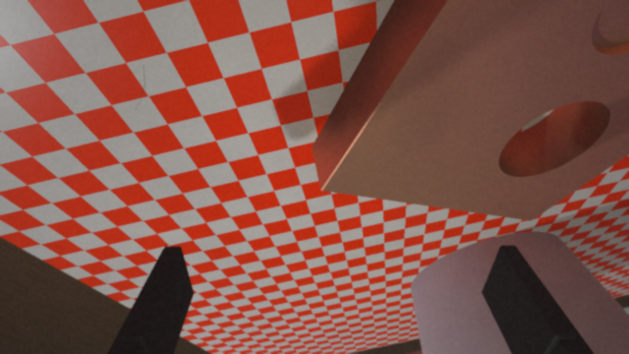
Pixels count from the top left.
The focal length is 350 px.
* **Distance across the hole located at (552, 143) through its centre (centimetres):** 4.0
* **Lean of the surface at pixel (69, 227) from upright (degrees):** 90
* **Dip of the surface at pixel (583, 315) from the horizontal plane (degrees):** 83
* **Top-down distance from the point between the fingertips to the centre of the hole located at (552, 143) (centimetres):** 9.0
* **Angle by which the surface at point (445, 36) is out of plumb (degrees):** 90
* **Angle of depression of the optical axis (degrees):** 39
